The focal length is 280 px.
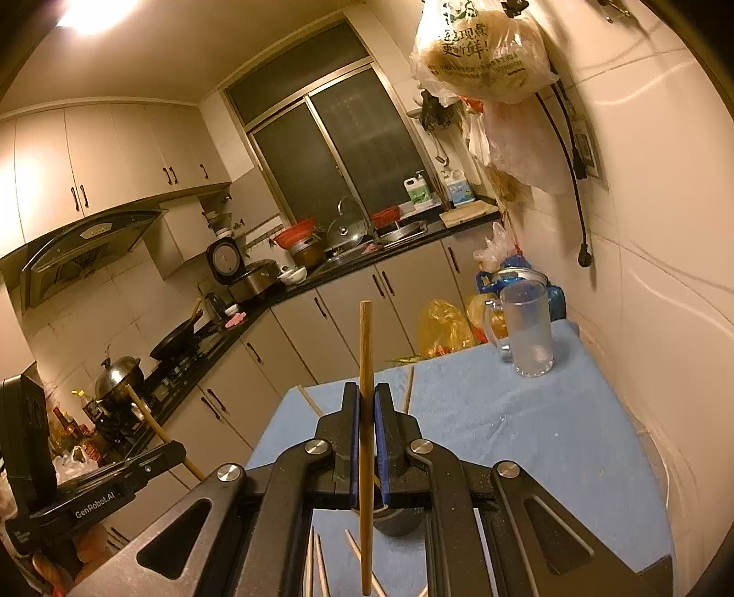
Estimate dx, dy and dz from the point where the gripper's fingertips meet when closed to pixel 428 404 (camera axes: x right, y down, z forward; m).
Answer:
(0.119, 0.122, 0.358)

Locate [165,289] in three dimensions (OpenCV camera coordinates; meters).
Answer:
(-1.291, -0.185, 1.521)

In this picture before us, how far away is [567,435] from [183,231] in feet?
6.378

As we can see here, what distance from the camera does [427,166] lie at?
1.674m

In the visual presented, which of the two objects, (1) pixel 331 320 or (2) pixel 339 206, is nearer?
(1) pixel 331 320

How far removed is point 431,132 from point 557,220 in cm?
128.4

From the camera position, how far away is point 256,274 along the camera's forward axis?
163.1cm

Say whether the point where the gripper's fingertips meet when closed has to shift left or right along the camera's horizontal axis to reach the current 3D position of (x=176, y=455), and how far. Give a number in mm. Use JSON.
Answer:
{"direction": "left", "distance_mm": 145}

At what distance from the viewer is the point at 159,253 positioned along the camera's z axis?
142.9 cm

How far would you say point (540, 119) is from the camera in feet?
1.229

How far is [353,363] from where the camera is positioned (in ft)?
5.923

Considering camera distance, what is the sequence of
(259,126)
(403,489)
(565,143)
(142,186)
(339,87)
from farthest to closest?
(259,126) → (339,87) → (142,186) → (565,143) → (403,489)

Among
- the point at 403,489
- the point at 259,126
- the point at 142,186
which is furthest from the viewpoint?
the point at 259,126

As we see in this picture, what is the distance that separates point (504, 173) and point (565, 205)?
0.360m

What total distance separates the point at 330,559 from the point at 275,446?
1.027 ft

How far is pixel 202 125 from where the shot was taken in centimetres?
160.9

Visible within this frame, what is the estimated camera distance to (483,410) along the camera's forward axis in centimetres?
41.5

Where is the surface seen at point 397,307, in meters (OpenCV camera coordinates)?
(0.199, -0.052, 1.558)

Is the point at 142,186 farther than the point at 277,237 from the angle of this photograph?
No

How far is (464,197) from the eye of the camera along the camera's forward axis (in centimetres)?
155.2

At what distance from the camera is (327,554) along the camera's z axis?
0.287 m

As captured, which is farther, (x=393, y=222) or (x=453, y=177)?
(x=393, y=222)

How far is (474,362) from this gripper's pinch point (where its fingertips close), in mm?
461

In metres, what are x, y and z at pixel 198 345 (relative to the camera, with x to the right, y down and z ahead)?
(-0.969, 0.168, 1.473)

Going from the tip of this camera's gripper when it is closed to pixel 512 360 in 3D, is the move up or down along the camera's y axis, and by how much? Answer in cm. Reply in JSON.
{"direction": "down", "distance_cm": 4.5}

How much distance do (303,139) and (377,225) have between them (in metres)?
0.872

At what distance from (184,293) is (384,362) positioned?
144.1 centimetres
